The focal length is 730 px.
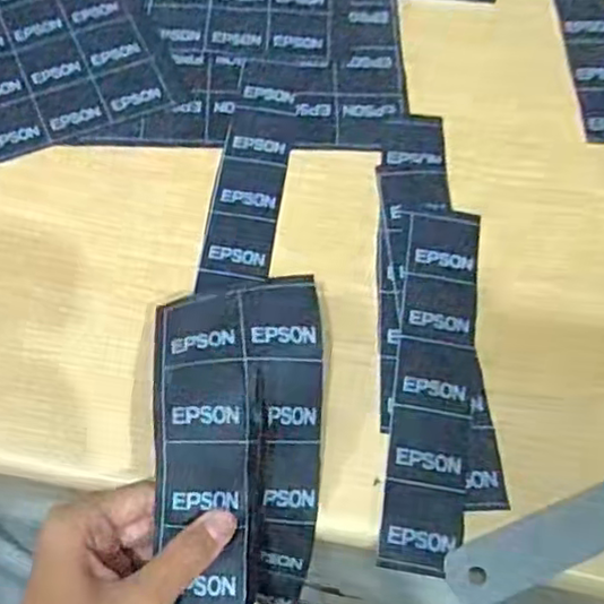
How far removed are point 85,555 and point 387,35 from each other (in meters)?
0.384

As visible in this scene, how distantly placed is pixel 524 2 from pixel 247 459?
1.233 ft

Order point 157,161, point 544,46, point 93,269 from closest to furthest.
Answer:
point 93,269 < point 157,161 < point 544,46

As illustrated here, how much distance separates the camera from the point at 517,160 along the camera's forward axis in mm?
478

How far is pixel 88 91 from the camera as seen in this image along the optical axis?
1.531 feet

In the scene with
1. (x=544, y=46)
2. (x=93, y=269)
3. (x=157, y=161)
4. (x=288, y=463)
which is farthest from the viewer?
(x=544, y=46)

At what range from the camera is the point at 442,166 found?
0.470 m

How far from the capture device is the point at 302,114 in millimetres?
475

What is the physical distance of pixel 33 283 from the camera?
0.397 metres

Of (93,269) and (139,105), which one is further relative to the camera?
(139,105)

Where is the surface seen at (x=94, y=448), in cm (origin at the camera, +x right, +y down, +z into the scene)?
(-10.9, 7.7, 36.1)

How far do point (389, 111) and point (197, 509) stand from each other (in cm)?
28.5

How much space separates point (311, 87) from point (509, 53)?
0.426 feet

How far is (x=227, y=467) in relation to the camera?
1.093 ft

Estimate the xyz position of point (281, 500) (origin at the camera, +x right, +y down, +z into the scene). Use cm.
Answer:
(-1.1, 9.6, 34.3)

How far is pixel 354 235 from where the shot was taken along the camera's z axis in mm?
437

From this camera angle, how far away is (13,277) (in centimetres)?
39.6

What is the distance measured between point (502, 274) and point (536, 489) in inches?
4.92

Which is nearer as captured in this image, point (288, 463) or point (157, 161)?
point (288, 463)

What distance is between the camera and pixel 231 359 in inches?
13.71

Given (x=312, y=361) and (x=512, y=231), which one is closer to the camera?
(x=312, y=361)

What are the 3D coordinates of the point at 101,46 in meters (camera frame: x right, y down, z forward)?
(-0.135, -0.166, 0.485)

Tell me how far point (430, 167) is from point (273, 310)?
0.522ft
